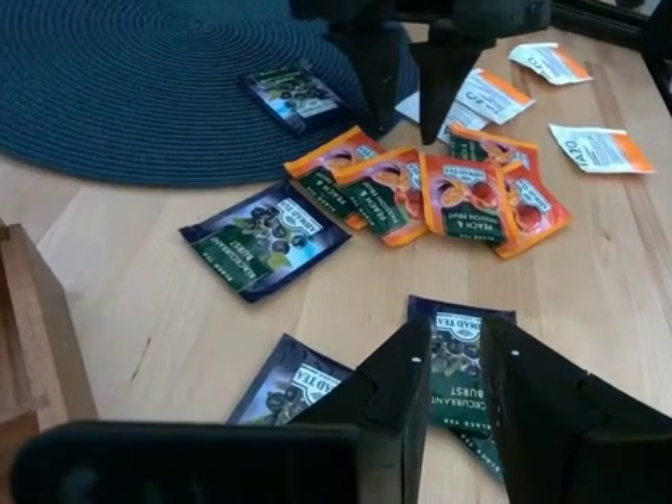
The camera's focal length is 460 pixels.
### How big is the gap between the gripper tips and the dark sachet located at [272, 235]? Answer in millimetres.
181 mm.

